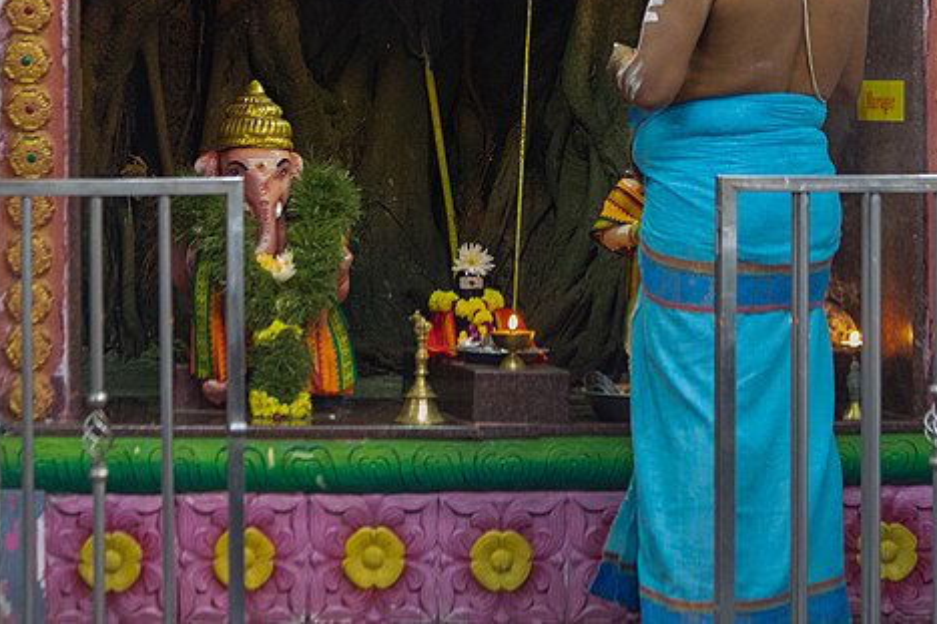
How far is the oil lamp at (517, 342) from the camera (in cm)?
625.4
